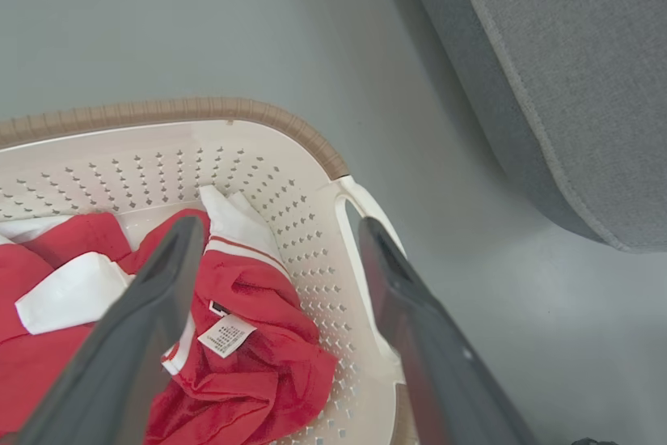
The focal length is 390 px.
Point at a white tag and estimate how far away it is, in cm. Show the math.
Pixel: (223, 337)
Edge pixels: (210, 349), (243, 320)
Span in the image = sqrt((243 - 210)^2 + (349 - 320)^2) = 44 px
Actual span ≈ 2.9 cm
Depth = focal length * actual span / span in the image = 390 * 2.9 / 44 = 25.7 cm
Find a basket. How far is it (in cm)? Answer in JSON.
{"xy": [123, 159], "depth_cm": 25.3}
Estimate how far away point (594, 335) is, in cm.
48.1
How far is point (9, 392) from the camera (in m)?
0.231
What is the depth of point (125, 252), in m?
0.307
